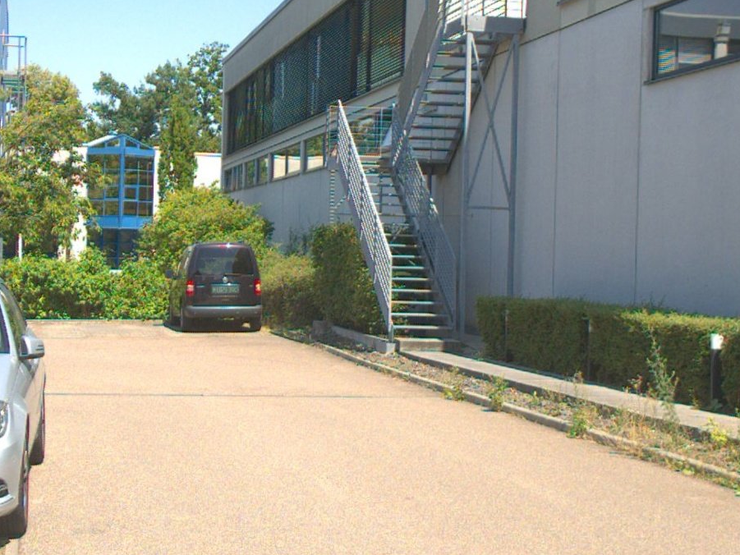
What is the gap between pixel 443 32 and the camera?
23.0 meters

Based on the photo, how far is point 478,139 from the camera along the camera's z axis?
969 inches

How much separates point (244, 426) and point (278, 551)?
569 centimetres

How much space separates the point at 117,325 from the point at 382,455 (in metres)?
20.1

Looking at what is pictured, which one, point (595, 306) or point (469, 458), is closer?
point (469, 458)

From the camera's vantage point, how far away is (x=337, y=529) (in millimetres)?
7979

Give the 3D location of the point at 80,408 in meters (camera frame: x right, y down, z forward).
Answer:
(-3.09, 1.34, 14.00)

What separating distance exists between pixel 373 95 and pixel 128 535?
2513 cm

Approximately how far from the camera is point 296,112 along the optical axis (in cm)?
4226

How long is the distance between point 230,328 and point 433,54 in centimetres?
847

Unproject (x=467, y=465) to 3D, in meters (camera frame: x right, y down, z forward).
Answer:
(0.77, 1.43, 10.72)

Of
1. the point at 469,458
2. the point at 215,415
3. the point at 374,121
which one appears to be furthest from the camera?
the point at 374,121

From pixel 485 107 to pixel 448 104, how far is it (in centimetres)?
83

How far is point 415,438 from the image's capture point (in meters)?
12.3

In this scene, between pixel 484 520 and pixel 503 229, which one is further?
pixel 503 229

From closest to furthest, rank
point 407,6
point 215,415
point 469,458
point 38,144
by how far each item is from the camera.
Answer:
point 469,458 < point 215,415 < point 407,6 < point 38,144

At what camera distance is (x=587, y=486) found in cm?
985

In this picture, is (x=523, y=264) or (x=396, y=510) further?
(x=523, y=264)

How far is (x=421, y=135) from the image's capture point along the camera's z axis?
2538cm

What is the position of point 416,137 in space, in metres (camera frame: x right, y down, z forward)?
(0.99, -2.84, 28.45)

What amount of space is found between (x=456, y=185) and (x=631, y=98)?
25.1 feet

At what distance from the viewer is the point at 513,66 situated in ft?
74.9

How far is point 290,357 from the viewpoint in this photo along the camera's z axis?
22340mm
